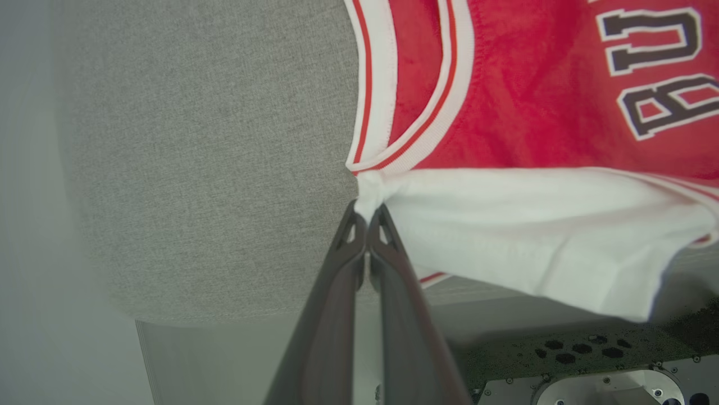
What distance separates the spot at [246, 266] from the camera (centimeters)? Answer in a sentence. The spot at [246, 266] has a depth from the camera of 20.0 centimeters.
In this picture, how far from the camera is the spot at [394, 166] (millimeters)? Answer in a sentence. The spot at [394, 166] lies at roughly 162 millimeters from the camera.
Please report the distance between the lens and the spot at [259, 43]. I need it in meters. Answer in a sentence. In camera coordinates, the spot at [259, 43] has a depth of 0.175 meters.
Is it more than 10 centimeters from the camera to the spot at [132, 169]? yes
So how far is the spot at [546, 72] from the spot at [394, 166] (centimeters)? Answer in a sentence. In the real scene, the spot at [546, 72] and the spot at [394, 166] are separated by 9.4 centimeters, point to point.
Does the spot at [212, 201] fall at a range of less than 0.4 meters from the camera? yes
